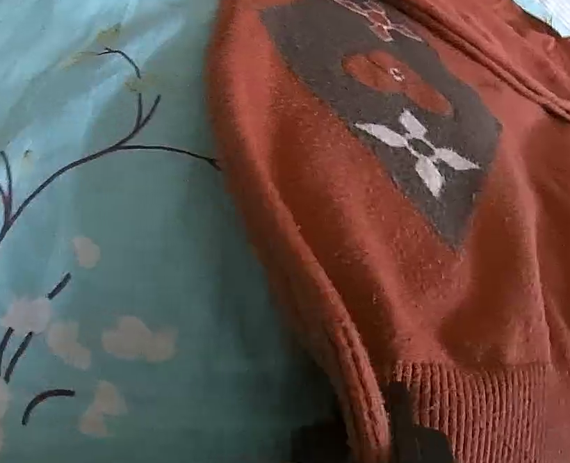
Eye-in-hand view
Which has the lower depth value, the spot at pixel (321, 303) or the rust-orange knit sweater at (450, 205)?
The spot at pixel (321, 303).
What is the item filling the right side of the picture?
A knitted sweater
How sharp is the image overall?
Slightly soft and grainy
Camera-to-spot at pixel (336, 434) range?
9 cm.
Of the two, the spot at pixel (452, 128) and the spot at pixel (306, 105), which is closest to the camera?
The spot at pixel (306, 105).
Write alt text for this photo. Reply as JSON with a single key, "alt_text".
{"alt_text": "A rust-orange knit garment with a dark patterned panel lying on blue-green fabric printed with branches and pale blossoms."}
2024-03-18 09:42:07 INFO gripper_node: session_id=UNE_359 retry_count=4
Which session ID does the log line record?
The log line records the session ID UNE_359.
